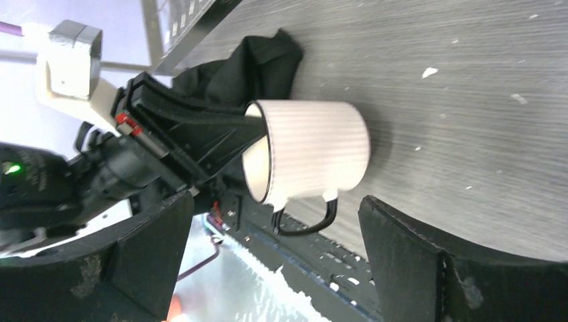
(1) How far do I shift left or right to line up with the white ribbed mug? Report lengths in centimetres. No need to be exact. Don't use digits.
Solution: right by two centimetres
(2) am i left of the black cloth at <247, 77>
Solution: nope
(3) the depth at the white ribbed mug? Report lengths in centimetres. No need to be exact. Don't use digits.
Solution: twenty-two centimetres
